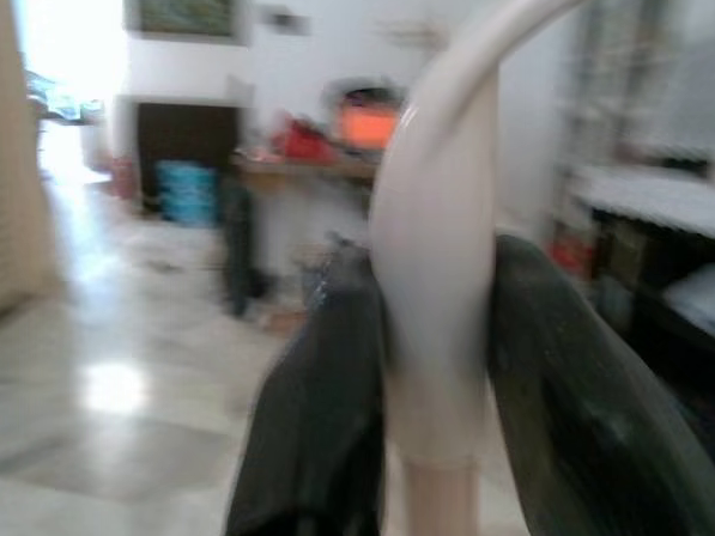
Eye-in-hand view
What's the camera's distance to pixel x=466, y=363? 3.4 inches
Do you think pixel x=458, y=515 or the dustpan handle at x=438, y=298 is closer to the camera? the dustpan handle at x=438, y=298
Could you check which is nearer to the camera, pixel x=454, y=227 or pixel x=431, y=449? pixel x=454, y=227
